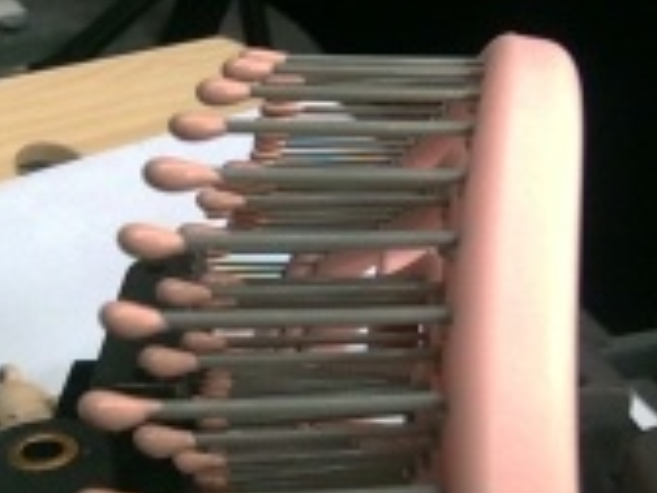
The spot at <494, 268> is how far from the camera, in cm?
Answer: The spot at <494, 268> is at a depth of 7.0 cm.
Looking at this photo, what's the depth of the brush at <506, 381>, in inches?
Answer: The brush at <506, 381> has a depth from the camera of 2.6 in.
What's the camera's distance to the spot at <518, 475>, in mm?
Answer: The distance between the lens and the spot at <518, 475> is 64 mm.
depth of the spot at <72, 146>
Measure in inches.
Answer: In this image, the depth of the spot at <72, 146> is roughly 21.3 in.
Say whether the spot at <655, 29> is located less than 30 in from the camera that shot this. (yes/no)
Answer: No.
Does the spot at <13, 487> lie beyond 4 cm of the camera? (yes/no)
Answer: Yes.
